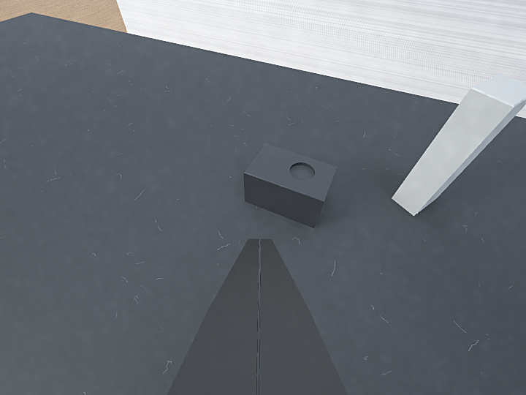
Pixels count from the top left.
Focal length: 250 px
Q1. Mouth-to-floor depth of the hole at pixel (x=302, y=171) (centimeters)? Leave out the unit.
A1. 0.3

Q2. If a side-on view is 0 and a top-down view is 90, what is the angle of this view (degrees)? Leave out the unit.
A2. 52

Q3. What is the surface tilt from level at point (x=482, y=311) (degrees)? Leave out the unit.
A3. 0

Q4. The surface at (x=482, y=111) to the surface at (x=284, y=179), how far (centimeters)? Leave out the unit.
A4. 13.2

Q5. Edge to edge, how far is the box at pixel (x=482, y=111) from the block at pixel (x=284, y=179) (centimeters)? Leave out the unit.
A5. 6.2

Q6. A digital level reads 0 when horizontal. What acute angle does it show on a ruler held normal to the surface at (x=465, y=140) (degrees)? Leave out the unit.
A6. 0

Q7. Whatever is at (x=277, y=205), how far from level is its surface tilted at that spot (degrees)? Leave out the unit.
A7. 90

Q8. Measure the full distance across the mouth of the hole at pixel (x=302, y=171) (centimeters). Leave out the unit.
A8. 2.1

